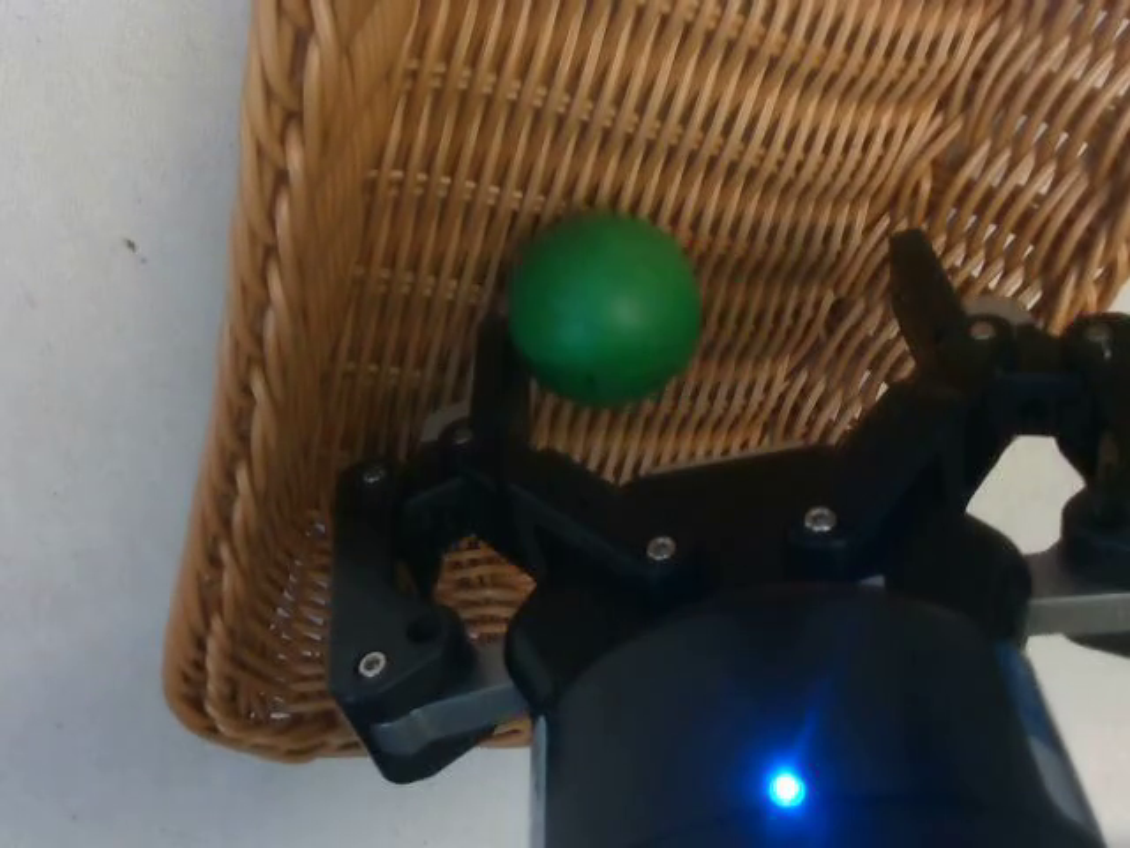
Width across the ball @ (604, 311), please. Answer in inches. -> Approximately 1.7 in
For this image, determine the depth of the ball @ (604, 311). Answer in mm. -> Approximately 225 mm
